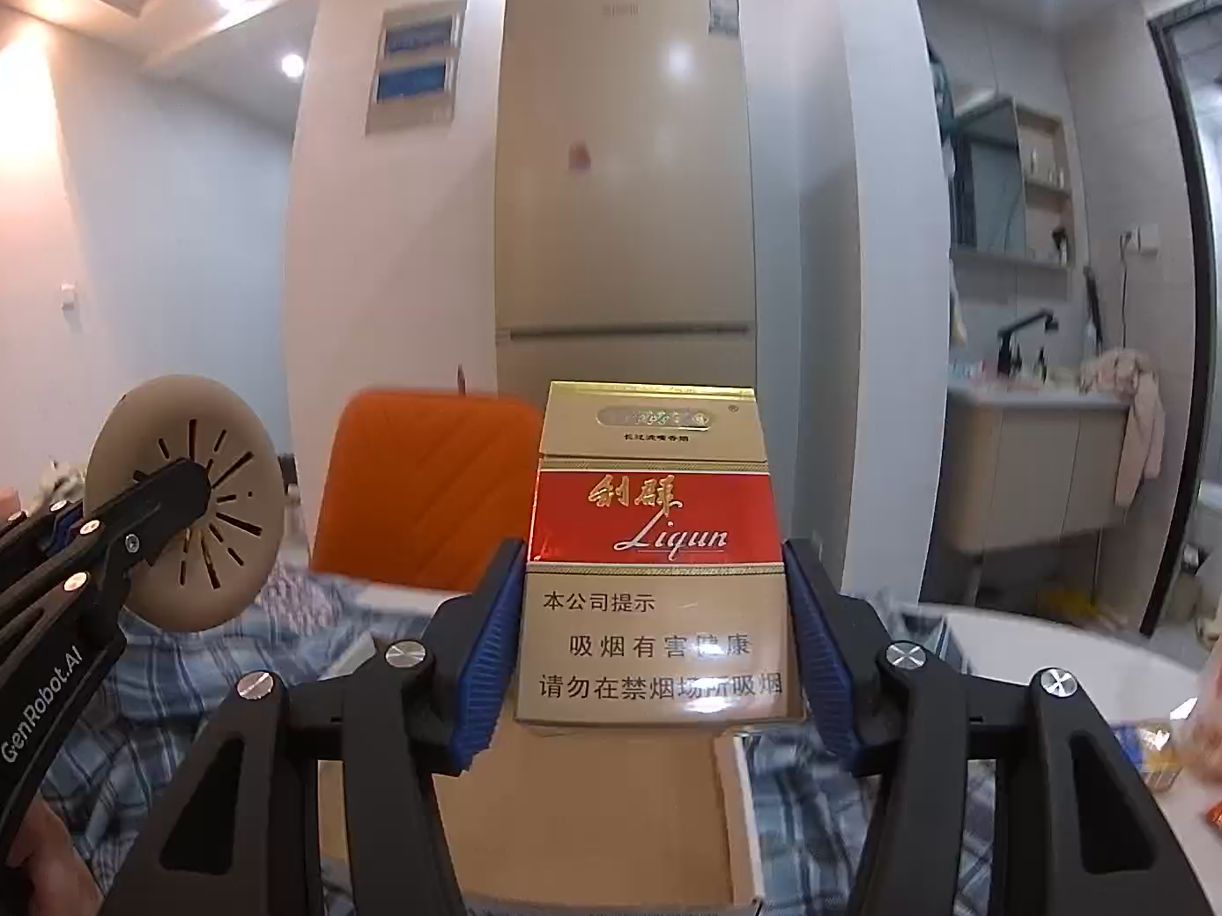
Estimate, in the real 3D scene, the distance from the box at (657,587) to the plaid shirt at (305,616). Answer in cm. Answer: My estimate is 43.2cm.
9cm wide hole, the box at (657,587) pass or not Answer: Yep
How far back from the lens is the plaid shirt at (305,616) (cm)? Answer: I'd say 37.1cm.
